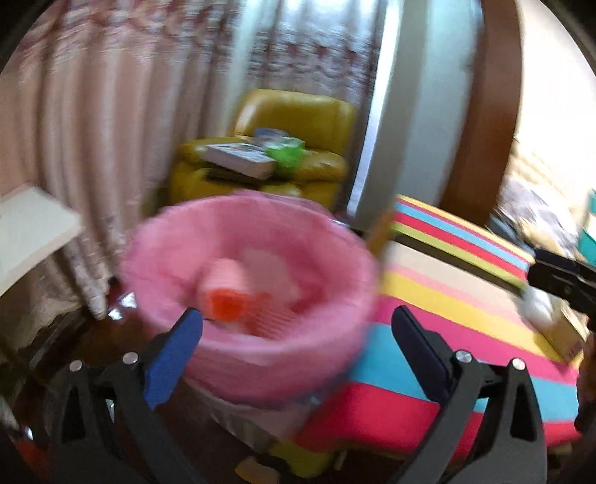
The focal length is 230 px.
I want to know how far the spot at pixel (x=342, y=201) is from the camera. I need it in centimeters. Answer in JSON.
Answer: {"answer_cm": 187.7}
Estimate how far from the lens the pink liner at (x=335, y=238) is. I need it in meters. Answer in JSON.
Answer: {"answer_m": 0.260}
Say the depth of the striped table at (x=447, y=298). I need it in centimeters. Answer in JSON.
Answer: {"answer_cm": 24.4}
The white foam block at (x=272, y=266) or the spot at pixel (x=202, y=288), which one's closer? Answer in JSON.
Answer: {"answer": "spot at pixel (x=202, y=288)"}
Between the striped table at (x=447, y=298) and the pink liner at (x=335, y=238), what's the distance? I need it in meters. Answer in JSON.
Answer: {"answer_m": 0.168}
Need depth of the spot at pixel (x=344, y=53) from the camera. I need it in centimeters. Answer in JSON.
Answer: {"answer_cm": 130.1}
